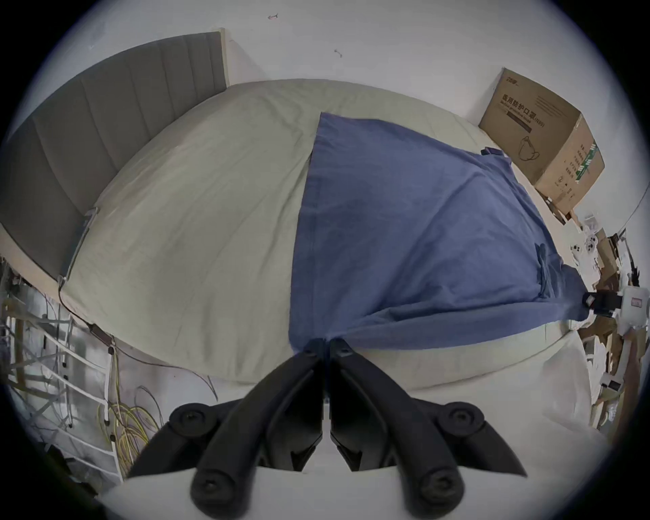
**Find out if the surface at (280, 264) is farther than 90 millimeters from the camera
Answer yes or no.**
Yes

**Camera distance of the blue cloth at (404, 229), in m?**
0.217 meters

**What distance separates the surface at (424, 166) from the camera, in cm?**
29.7 centimeters

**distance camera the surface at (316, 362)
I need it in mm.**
83 millimeters

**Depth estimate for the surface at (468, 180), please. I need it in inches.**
11.5 inches

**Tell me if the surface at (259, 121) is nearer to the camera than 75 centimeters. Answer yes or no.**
Yes

